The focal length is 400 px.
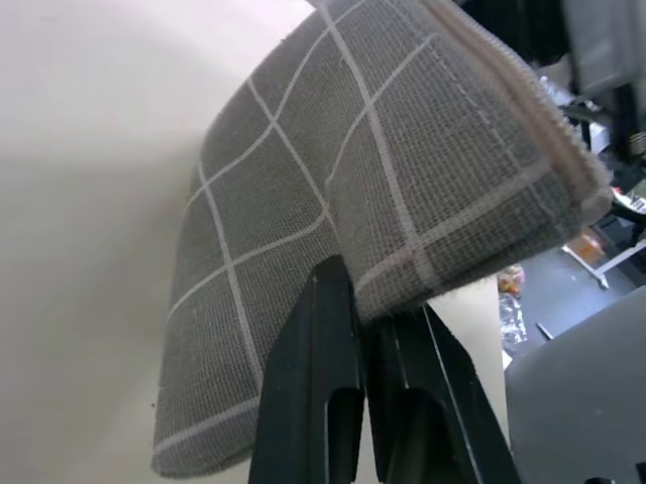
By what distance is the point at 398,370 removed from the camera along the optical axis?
0.061 meters

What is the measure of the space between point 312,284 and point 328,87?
73 millimetres

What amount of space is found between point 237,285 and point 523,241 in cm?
7.6

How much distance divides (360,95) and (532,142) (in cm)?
4.9

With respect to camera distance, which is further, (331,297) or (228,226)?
(228,226)

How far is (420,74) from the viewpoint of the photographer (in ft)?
0.273

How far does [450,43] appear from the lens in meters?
0.081

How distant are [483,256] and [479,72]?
0.035 metres

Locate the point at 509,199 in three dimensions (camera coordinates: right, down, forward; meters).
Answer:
(0.028, -0.007, 0.060)

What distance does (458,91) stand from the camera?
7.4cm

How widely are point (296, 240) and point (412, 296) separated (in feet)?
0.170

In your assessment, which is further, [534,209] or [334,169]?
[334,169]

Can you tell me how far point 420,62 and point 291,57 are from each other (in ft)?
0.240

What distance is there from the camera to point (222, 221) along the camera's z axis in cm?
13.7

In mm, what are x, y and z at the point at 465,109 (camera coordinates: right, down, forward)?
(26, -24, 71)

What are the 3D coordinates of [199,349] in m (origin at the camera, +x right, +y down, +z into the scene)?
(-0.033, 0.028, 0.105)

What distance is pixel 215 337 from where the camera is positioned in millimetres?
103

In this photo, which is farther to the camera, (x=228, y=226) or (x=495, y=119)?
(x=228, y=226)

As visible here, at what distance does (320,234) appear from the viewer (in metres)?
0.107

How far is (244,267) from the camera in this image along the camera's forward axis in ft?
0.378

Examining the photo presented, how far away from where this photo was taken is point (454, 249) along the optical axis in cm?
6.3
